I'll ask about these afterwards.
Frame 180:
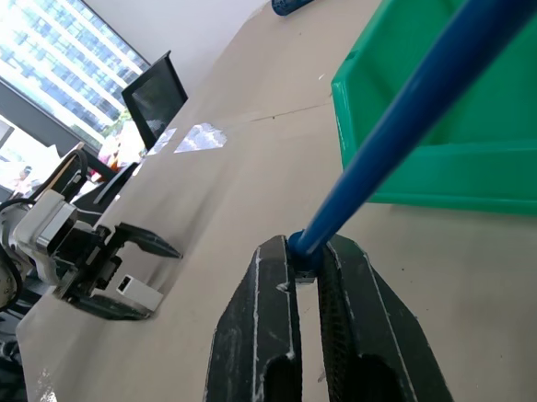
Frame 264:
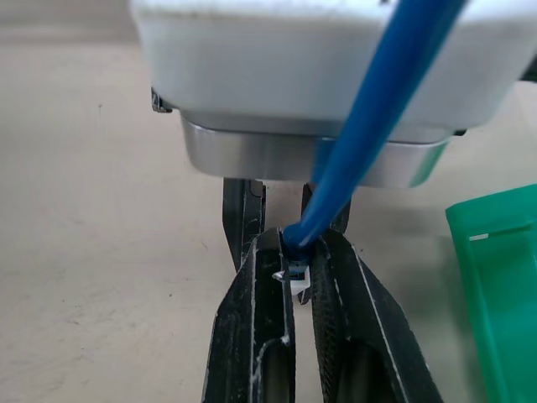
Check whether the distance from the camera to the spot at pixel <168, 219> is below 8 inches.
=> yes
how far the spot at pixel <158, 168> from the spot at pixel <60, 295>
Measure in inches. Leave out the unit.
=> 2.6
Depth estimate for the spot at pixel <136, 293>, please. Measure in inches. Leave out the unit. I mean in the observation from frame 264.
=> 5.3
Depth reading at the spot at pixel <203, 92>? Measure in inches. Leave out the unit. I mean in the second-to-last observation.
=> 25.2
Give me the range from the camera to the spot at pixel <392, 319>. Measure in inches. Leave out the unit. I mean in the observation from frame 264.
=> 2.4
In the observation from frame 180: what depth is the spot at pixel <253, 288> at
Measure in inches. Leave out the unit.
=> 2.7
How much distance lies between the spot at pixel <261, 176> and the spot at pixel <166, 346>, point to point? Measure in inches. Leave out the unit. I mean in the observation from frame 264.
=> 3.7
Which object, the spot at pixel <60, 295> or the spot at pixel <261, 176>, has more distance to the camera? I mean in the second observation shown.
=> spot at pixel <60, 295>
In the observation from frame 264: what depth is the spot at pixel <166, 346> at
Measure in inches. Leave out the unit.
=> 5.1
